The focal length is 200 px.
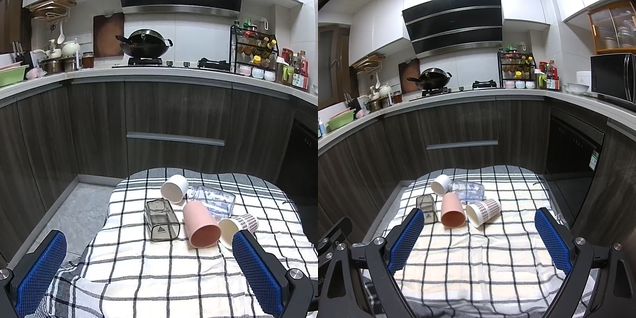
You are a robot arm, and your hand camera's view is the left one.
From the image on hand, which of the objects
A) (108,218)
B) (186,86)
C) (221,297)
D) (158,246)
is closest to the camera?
(221,297)

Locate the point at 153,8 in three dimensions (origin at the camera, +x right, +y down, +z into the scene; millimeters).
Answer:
(-26, -1165, 1248)

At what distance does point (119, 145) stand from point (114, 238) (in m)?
0.886

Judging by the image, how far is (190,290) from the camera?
32.7 cm

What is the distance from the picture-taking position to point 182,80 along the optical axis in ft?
3.422

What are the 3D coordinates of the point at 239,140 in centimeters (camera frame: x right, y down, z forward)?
(48.2, -11.9, 114.3)

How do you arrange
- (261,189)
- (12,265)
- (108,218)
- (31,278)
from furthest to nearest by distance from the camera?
(12,265) → (261,189) → (108,218) → (31,278)

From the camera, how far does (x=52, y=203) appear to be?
43.28 inches

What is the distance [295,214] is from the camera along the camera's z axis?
520mm

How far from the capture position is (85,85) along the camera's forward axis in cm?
111.7

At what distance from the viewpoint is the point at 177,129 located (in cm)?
117.7

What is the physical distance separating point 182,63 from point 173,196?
37.09 inches

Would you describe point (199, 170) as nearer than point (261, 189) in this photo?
No

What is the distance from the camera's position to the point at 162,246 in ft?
1.409

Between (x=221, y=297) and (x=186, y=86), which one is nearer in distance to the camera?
(x=221, y=297)

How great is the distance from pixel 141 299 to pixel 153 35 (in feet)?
4.249

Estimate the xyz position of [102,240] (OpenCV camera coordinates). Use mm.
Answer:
(-133, 191, 435)

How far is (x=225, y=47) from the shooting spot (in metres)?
1.387

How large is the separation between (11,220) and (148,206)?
72.4 cm

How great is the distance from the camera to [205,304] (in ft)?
0.976

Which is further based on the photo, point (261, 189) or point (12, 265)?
point (12, 265)

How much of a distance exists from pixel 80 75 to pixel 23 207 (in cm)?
81.0

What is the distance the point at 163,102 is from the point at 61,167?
2.459 feet
